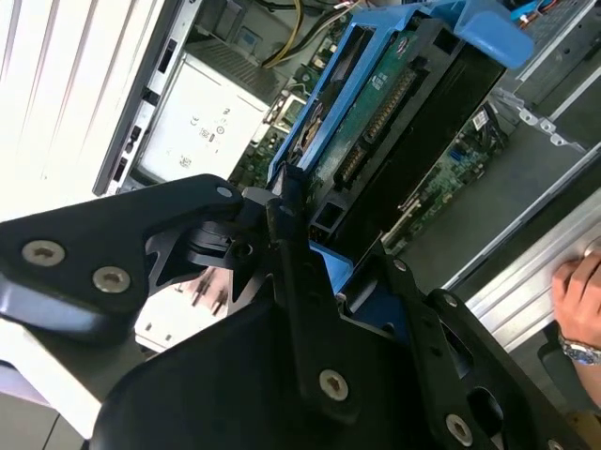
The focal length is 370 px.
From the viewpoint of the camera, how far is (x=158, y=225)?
0.089 metres

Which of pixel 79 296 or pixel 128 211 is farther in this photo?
pixel 128 211

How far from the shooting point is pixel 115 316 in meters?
0.066

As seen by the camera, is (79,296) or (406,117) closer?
(79,296)

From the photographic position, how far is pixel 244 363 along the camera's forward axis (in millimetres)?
70

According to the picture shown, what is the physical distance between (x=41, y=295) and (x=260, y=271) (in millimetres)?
52

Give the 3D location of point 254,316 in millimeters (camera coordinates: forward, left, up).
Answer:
(81, 10, -21)

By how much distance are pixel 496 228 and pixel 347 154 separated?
0.281m

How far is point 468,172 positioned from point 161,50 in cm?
36.6

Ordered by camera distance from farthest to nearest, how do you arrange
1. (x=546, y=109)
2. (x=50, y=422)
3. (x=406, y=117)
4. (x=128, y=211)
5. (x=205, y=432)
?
(x=50, y=422), (x=546, y=109), (x=406, y=117), (x=128, y=211), (x=205, y=432)

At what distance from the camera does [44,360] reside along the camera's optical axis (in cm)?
6.4

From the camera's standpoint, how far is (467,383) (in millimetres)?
99

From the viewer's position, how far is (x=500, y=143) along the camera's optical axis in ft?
1.321

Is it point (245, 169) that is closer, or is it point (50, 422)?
point (245, 169)

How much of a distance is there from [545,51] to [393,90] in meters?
0.248

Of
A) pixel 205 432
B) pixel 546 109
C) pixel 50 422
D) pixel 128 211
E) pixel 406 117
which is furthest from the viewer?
pixel 50 422

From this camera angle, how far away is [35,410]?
116.8 cm

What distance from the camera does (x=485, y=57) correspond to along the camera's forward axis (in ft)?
0.338

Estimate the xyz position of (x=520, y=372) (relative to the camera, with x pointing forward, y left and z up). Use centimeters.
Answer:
(9.9, -6.0, -4.1)

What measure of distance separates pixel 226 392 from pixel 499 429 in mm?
68

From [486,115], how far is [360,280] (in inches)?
12.40

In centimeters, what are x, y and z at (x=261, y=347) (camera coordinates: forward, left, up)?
(7.5, 0.8, -2.5)

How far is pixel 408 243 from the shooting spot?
0.516 m
